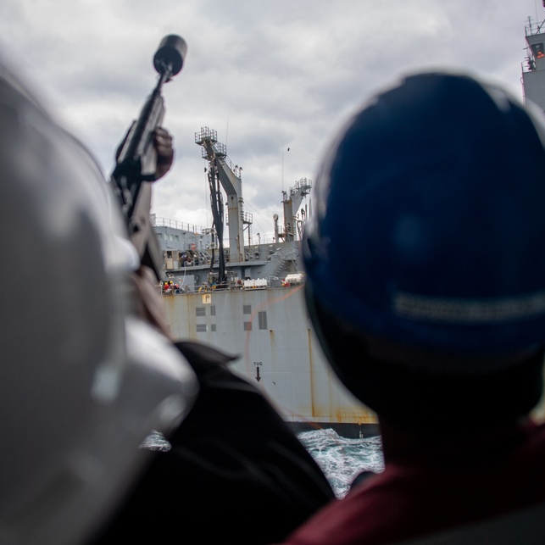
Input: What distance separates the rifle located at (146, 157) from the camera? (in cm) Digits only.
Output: 177.2
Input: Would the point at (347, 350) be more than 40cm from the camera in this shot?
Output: Yes.
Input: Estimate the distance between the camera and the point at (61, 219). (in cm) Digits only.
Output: 68.9
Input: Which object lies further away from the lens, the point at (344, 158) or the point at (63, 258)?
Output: point at (344, 158)
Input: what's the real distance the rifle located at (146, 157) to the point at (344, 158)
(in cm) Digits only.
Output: 90.8
